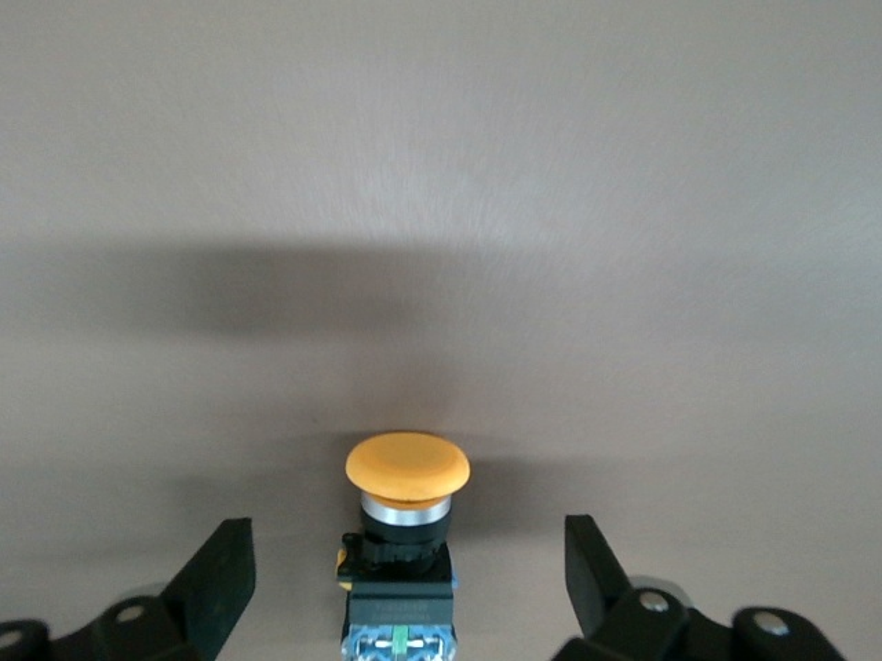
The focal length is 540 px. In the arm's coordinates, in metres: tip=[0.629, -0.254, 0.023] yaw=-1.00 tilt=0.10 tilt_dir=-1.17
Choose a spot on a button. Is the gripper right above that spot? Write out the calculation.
Button: at (403, 529)
Spot straight below the gripper: (409, 526)
Offset right in the picture ≈ -0.002 m
Offset up in the picture ≈ 0.002 m
Picture right, in the arm's axes = (cos(yaw), sin(yaw)) = (cos(-1.00), sin(-1.00)) = (0.540, -0.841)
Picture up, in the arm's axes = (-sin(yaw), cos(yaw)) = (0.841, 0.540)
Move = offset right * picture right + offset up * picture up = -0.002 * (0.540, -0.841) + 0.002 * (0.841, 0.540) = (0.001, 0.003) m
Target = tip + move = (0.629, -0.254) + (0.001, 0.003) = (0.630, -0.251) m
Length of the move = sqrt(0.001^2 + 0.003^2) = 0.003 m
Lined up (within 0.02 m)? 0.003 < 0.02, so yes
